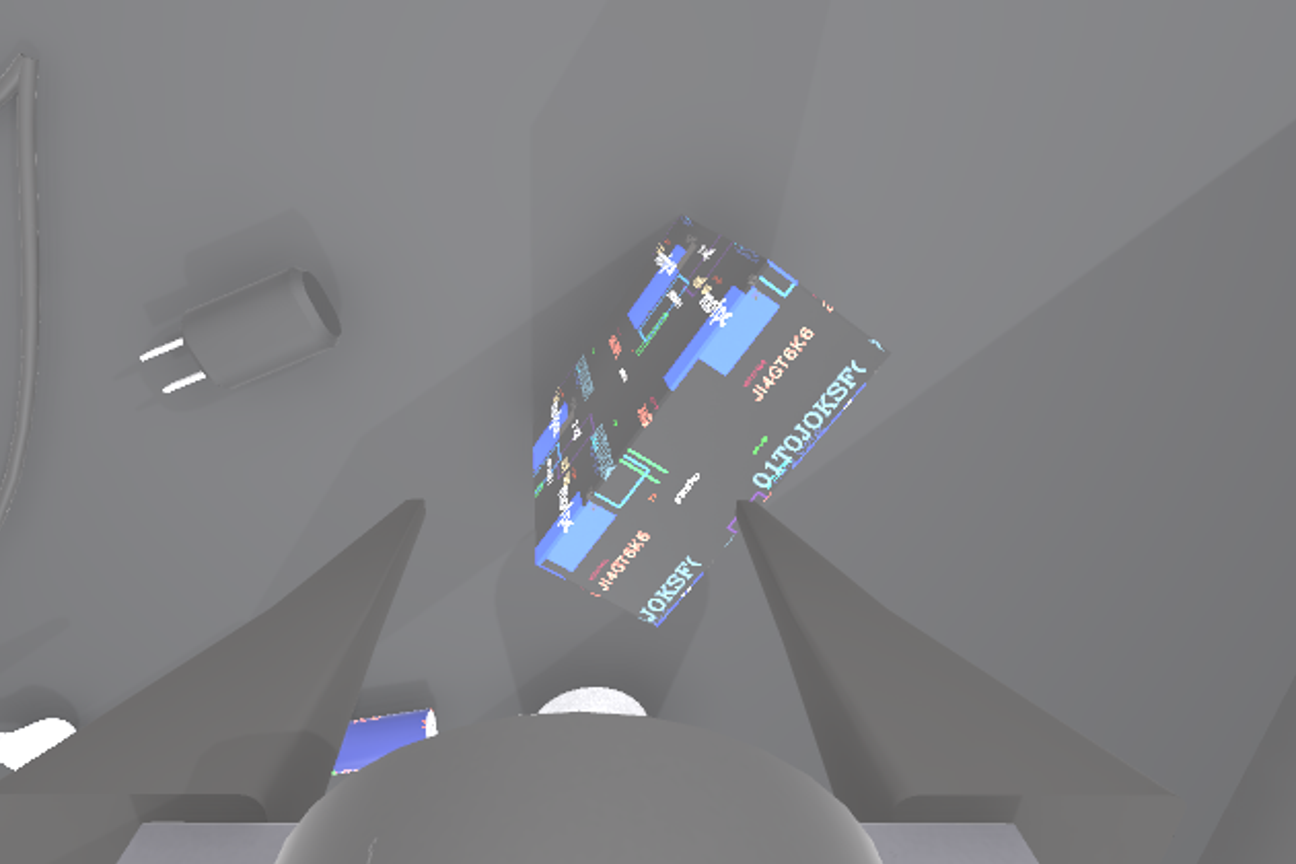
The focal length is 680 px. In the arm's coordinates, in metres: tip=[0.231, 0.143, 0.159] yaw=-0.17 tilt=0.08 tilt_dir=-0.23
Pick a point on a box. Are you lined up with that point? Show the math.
Box: pixel (686, 418)
Spot straight below the gripper: (556, 341)
Error right in the image: about 0.028 m
Error up in the image: about 0.008 m (measured parallel to the ground, though from here the point appears below the landing spot)
Image right, in the arm's axes = (cos(yaw), sin(yaw)) = (cos(-0.17), sin(-0.17)) = (0.986, -0.169)
Image up, in the arm's axes = (-sin(yaw), cos(yaw)) = (0.169, 0.986)
Move = error right * image right + error up * image up = 0.028 * (0.986, -0.169) + 0.008 * (0.169, 0.986) = (0.029, 0.003) m
Goal = tip + move = (0.231, 0.143) + (0.029, 0.003) = (0.260, 0.146) m
Distance to move = sqrt(0.029^2 + 0.003^2) = 0.029 m
Lined up (within 0.02 m)? 0.029 >= 0.02, so no
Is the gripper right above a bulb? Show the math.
Bulb: pixel (19, 743)
Spot straight below the gripper: (556, 341)
Error right in the image: about -0.225 m
Error up in the image: about -0.165 m
Image right, in the arm's axes = (cos(yaw), sin(yaw)) = (cos(-0.17), sin(-0.17)) = (0.986, -0.169)
Image up, in the arm's axes = (-sin(yaw), cos(yaw)) = (0.169, 0.986)
Move = error right * image right + error up * image up = -0.225 * (0.986, -0.169) + (-0.165) * (0.169, 0.986) = (-0.250, -0.125) m
Goal = tip + move = (0.231, 0.143) + (-0.250, -0.125) = (-0.019, 0.018) m
Distance to move = sqrt((-0.250)^2 + (-0.125)^2) = 0.280 m
Lined up (within 0.02 m)? 0.280 >= 0.02, so no
